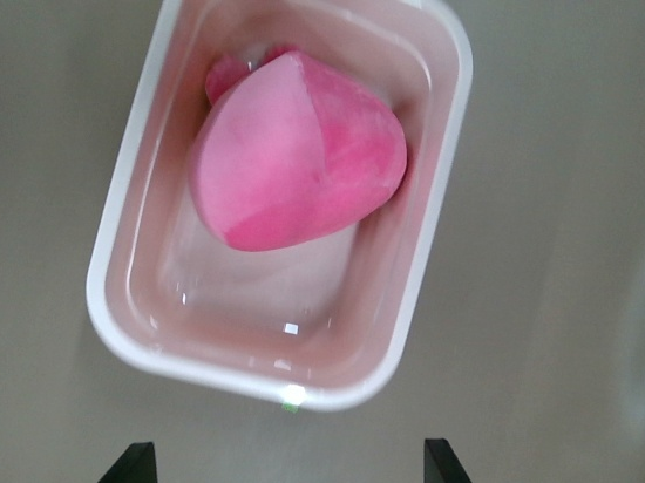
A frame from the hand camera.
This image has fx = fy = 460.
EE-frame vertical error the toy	Up: 13 cm.
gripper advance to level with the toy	20 cm.
